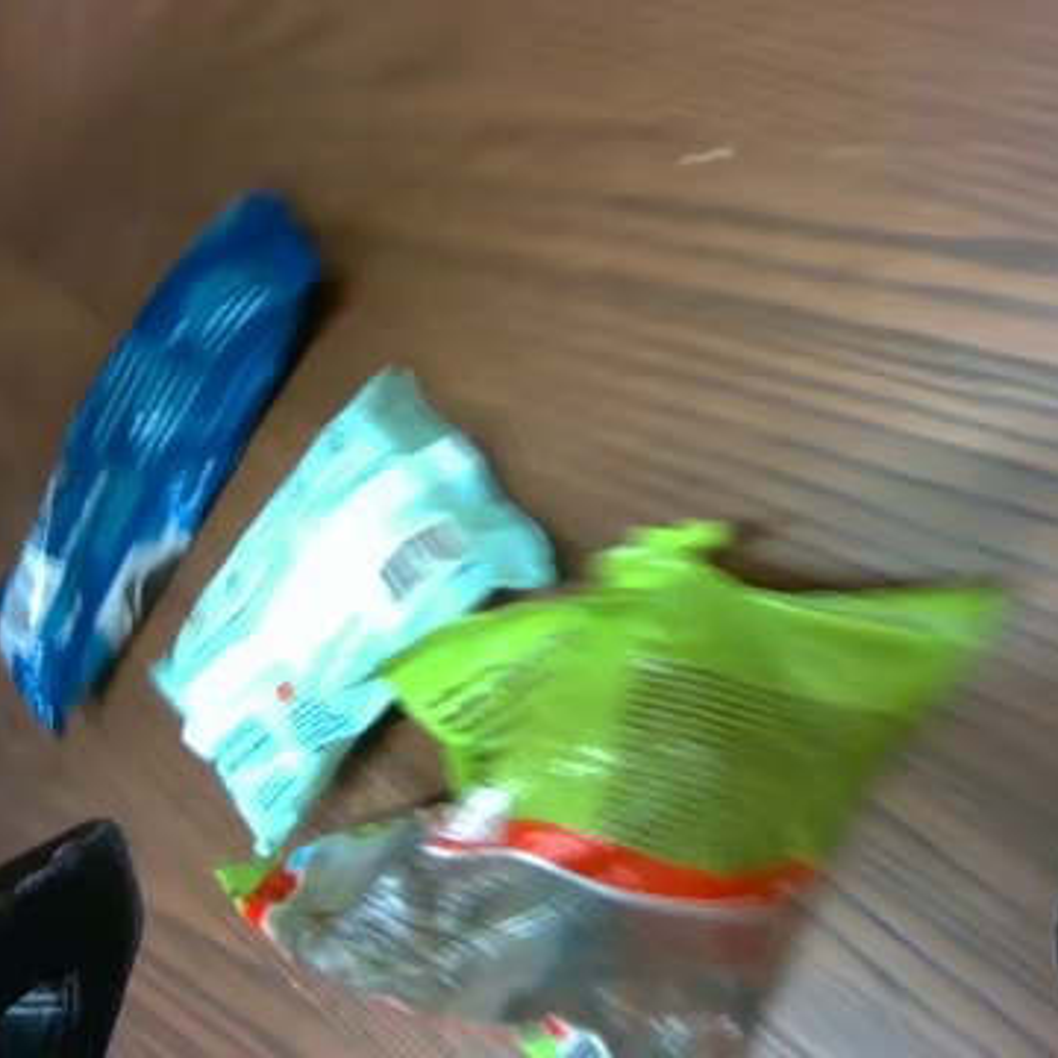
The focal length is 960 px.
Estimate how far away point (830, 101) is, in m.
0.228
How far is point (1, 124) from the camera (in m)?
0.381
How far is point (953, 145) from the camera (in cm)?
21.5
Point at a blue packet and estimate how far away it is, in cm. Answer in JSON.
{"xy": [195, 371], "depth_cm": 28.5}
